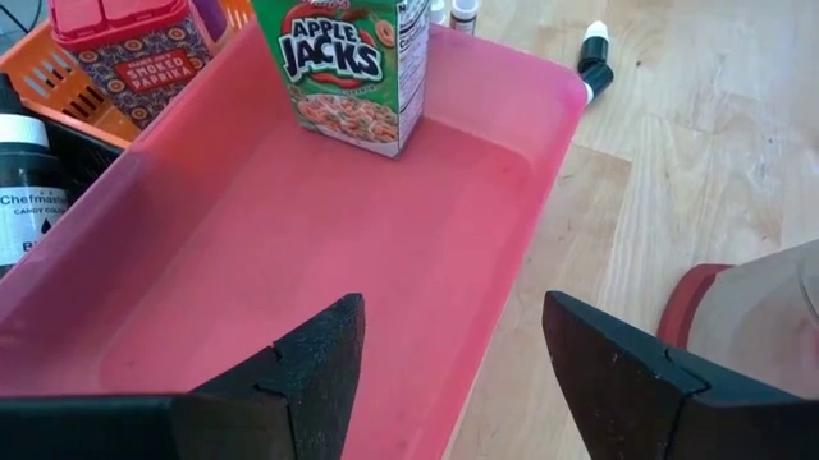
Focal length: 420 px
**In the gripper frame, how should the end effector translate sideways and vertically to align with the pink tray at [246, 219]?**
Left 4.4in and down 0.8in.

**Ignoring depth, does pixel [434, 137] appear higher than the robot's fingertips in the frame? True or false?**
True.

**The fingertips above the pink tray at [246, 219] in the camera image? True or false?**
False.

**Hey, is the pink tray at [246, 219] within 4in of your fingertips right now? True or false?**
False.

